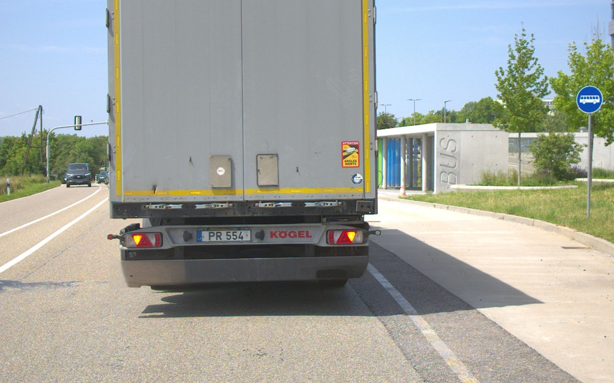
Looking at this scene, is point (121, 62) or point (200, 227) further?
point (200, 227)

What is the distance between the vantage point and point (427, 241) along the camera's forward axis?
70.5ft

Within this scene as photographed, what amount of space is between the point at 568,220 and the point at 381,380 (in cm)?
1728

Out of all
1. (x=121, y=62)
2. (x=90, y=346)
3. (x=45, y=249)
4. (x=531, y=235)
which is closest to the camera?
(x=90, y=346)

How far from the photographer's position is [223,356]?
8.77 meters

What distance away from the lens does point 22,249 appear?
65.7 ft

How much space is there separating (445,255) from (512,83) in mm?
26169

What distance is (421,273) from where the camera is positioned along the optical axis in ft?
50.2

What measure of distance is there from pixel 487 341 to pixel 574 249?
1056cm

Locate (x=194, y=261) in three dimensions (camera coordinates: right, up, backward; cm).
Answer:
(-114, -70, -1148)

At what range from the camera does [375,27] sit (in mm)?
10466

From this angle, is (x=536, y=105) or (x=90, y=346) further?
(x=536, y=105)

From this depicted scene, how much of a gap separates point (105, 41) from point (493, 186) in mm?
34022

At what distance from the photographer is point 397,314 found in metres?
11.3

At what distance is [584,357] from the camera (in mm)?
8824

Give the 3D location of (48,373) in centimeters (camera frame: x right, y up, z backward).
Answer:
(-186, -131, -820)

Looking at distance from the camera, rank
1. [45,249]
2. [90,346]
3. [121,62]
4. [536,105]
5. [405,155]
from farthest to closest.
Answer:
1. [405,155]
2. [536,105]
3. [45,249]
4. [121,62]
5. [90,346]

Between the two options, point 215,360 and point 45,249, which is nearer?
point 215,360

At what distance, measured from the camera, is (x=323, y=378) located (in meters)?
8.03

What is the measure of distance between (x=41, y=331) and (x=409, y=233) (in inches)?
565

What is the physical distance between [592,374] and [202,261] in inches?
181

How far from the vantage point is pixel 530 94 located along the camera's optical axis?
42.5 m

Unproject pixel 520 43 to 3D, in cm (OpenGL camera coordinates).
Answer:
(809, 560, -4317)
